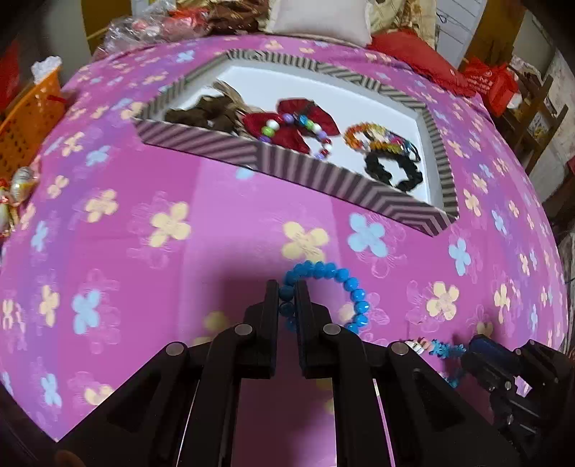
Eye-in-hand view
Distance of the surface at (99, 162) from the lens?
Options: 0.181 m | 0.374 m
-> 0.181 m
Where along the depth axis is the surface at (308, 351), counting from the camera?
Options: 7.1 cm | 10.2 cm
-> 7.1 cm
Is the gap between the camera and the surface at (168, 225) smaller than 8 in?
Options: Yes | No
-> Yes
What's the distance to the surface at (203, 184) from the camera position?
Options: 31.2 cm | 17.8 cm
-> 17.8 cm
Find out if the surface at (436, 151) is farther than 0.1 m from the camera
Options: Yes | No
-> Yes
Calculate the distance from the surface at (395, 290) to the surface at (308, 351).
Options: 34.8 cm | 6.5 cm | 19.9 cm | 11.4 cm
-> 11.4 cm
